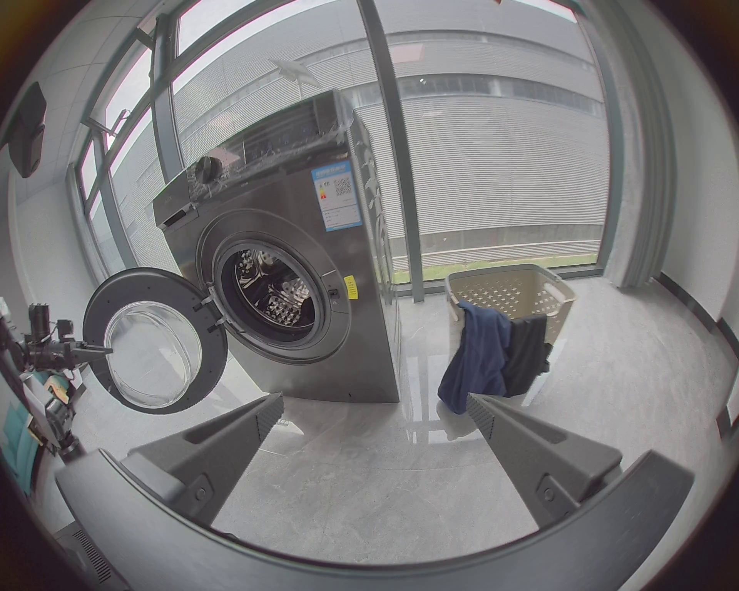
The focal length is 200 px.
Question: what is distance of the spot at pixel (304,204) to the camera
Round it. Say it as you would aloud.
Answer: Thirty-two centimetres

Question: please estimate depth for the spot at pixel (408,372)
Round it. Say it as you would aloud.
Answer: Seventy-five centimetres

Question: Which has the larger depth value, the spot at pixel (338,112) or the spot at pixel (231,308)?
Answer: The spot at pixel (231,308)

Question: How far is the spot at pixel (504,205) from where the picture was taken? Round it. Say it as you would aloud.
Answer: Ninety-four centimetres

